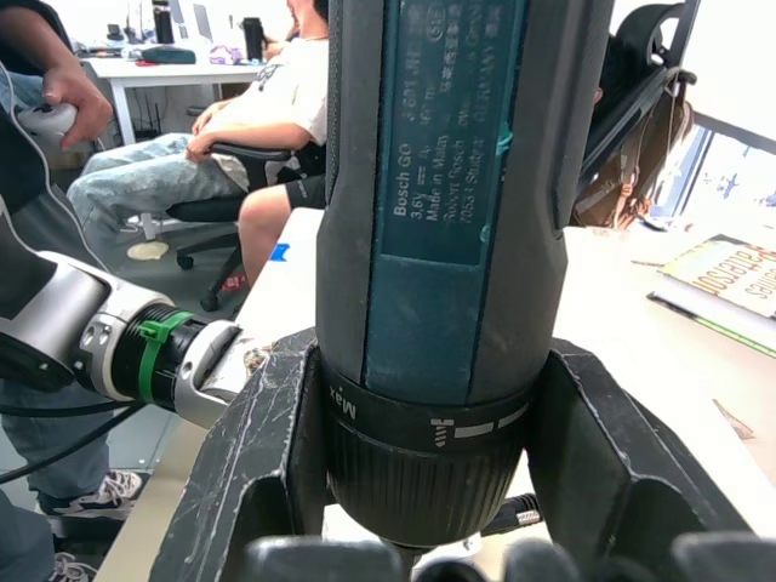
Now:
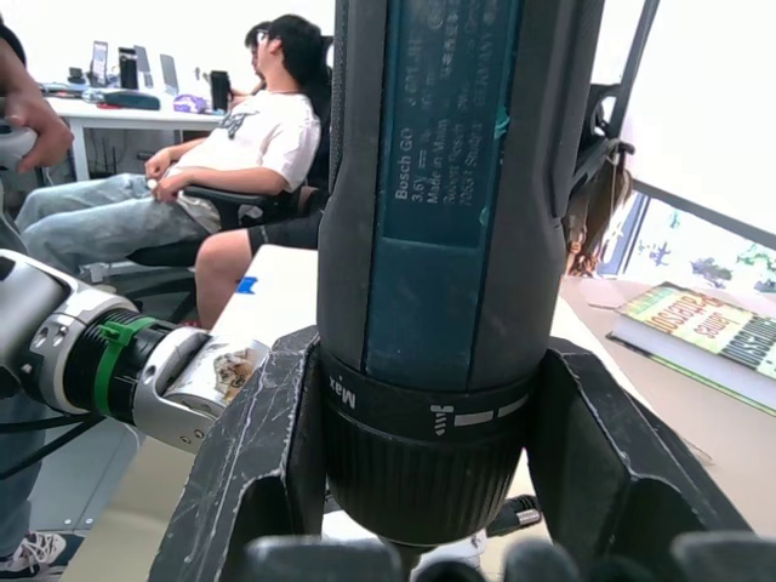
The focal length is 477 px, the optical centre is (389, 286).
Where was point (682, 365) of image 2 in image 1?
[729, 328]
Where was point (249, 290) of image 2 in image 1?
[281, 257]
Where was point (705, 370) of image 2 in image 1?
[754, 333]
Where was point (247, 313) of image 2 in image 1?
[281, 281]
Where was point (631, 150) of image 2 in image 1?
[692, 80]
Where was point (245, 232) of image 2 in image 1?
[283, 187]
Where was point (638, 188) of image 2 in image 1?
[700, 122]
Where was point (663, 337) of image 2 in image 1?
[710, 299]
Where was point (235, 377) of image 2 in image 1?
hidden
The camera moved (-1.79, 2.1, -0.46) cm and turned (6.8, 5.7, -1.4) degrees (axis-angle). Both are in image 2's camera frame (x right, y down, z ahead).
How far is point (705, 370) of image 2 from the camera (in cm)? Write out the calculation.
In image 1: (754, 333)
Lens distortion: small
With the camera's turn undone = (754, 333) rotated by (-6.8, -5.7, 1.4) degrees = (688, 394)
Shift in y = 394 − 370 = 24 px
Pixels from centre = 394 − 286 = 108 px
Depth = (focal length × move down − pixels from centre × move ahead) ÷ shift = (477 × 2.1 − 108 × (-0.46)) ÷ 24 = (1001.7 − (-49.68)) ÷ 24 = 1051.38 ÷ 24 = 43.8 cm
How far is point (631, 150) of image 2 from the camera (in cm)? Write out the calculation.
In image 1: (692, 80)
Lens distortion: small
With the camera's turn undone = (692, 80) rotated by (-6.8, -5.7, 1.4) degrees = (623, 159)
Shift in y = 159 − 150 = 9 px, too small to triangulate
Depth by eye ≈ 117.6 cm
